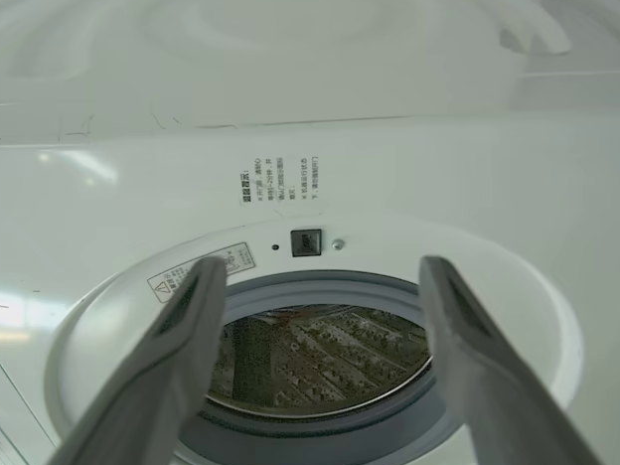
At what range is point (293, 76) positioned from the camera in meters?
0.344

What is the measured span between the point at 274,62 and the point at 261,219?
132mm

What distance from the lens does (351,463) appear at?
0.568 meters

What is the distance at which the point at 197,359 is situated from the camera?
0.089 metres

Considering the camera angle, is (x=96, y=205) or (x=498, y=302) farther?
(x=498, y=302)

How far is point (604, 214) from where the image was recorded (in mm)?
335

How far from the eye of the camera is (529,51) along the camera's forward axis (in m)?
0.378

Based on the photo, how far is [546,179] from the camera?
1.026ft

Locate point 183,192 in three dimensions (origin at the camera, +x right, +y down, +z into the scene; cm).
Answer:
(-7.7, -2.4, 29.6)

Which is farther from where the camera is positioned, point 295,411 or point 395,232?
point 295,411

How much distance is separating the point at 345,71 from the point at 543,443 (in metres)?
0.318

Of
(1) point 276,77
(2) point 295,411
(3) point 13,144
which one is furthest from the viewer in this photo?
(2) point 295,411

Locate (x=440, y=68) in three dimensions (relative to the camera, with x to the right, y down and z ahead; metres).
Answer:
(0.094, -0.119, 0.351)

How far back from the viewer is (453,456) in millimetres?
561

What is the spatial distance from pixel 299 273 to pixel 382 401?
0.333 metres

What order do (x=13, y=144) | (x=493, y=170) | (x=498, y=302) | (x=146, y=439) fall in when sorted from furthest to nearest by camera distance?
(x=498, y=302) > (x=493, y=170) > (x=13, y=144) > (x=146, y=439)

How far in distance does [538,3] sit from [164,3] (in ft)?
1.347

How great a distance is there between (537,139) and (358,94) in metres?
0.113

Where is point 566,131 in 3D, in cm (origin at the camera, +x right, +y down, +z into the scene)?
(15.6, -6.2, 29.4)

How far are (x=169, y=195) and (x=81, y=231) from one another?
2.47 inches

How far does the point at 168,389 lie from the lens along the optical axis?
7.8cm

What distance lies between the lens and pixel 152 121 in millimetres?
285

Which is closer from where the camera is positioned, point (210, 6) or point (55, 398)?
point (55, 398)
